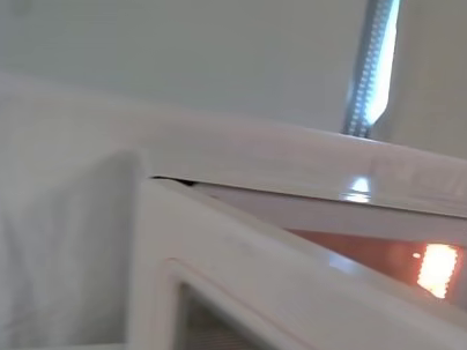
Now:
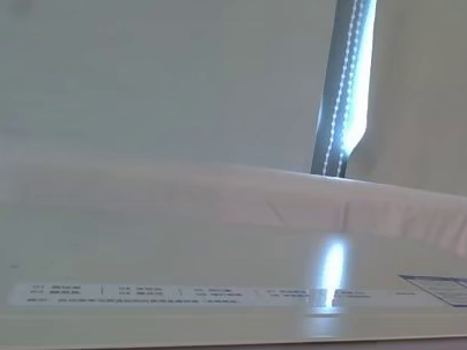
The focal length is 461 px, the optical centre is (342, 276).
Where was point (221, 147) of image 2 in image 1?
[275, 114]
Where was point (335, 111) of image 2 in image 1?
[360, 88]
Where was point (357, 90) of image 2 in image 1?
[380, 72]
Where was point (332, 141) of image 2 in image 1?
[358, 112]
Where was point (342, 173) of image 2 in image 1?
[366, 136]
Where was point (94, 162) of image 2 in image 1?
[205, 119]
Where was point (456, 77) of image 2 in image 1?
[459, 64]
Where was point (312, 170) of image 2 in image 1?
[343, 132]
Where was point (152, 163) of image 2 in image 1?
[241, 122]
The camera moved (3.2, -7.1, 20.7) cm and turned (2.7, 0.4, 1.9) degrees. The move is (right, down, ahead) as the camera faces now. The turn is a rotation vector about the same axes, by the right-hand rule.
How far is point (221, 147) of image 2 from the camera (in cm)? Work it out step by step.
Same point in image 1: (275, 114)
Lens distortion: small
Without the rotation = (275, 114) rotated by (-2.7, -0.4, -1.9) degrees = (268, 140)
Shift in x = 268 - 221 = 47 px
Pixels from centre = 268 - 342 = -74 px
Depth = (focal length · move right - pixels from centre · move ahead) / shift = (461 · 3.2 - (-74) · 20.7) / 47 = (1475.2 - (-1531.8)) / 47 = 3007 / 47 = 64.0 cm
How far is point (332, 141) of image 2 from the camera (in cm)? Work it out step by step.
Same point in image 1: (358, 112)
Lens distortion: small
Without the rotation = (358, 112) rotated by (-2.7, -0.4, -1.9) degrees = (350, 136)
Shift in x = 350 - 332 = 18 px
Pixels from centre = 350 - 342 = 8 px
Depth = (focal length · move right - pixels from centre · move ahead) / shift = (461 · 3.2 - 8 · 20.7) / 18 = (1475.2 - 165.6) / 18 = 1309.6 / 18 = 72.8 cm
